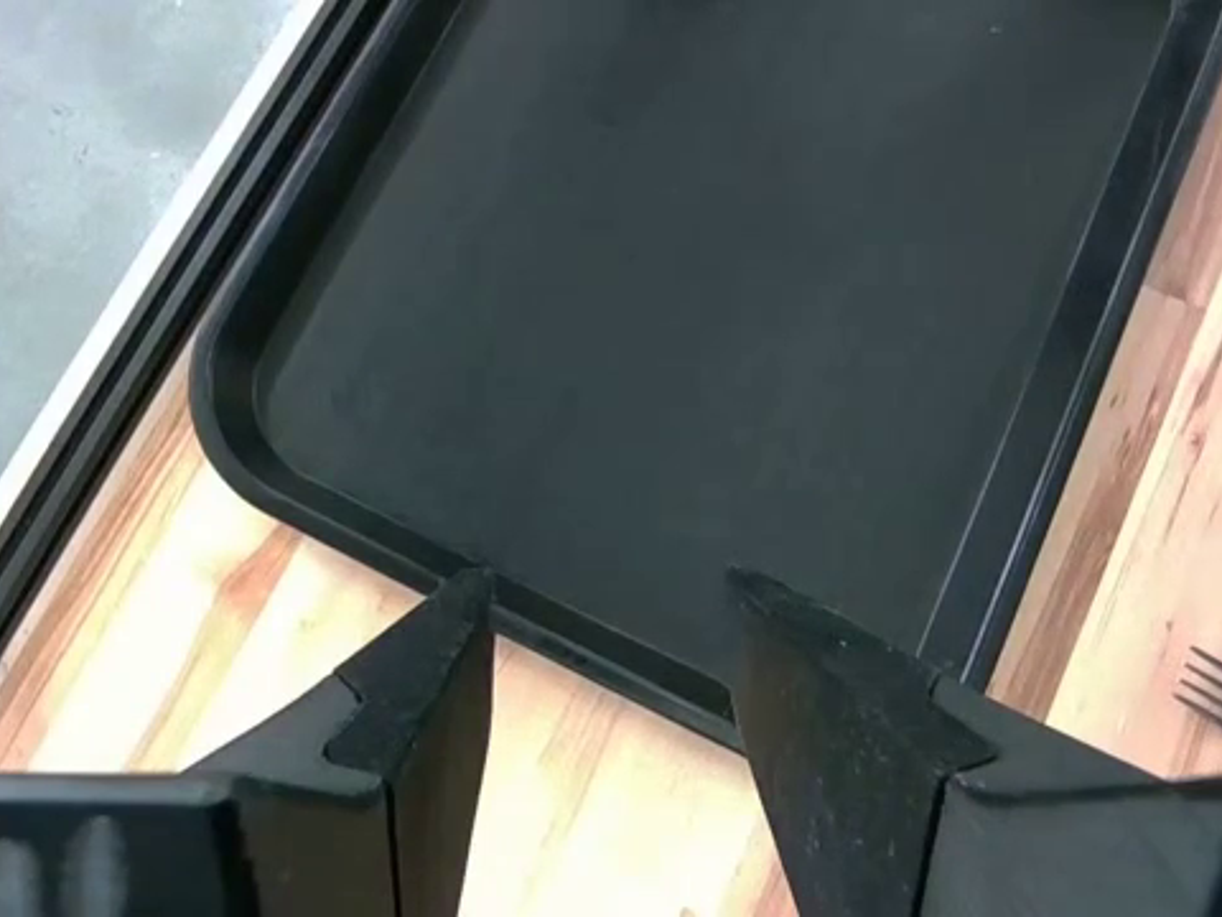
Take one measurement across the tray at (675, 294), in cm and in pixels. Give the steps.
True size ~ 35.9 cm
Opposite edges: (319, 118), (1084, 412)
Size in pixels = sqrt((1084 - 319)**2 + (412 - 118)**2) = 820 px
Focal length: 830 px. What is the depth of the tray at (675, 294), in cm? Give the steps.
Depth = focal length * true size / size in pixels = 830 * 35.9 / 820 = 36.3 cm
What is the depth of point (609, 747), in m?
0.341
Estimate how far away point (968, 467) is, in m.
0.353
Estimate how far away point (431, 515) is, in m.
0.361
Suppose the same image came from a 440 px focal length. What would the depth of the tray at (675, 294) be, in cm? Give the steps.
Depth = focal length * true size / size in pixels = 440 * 35.9 / 820 = 19.3 cm
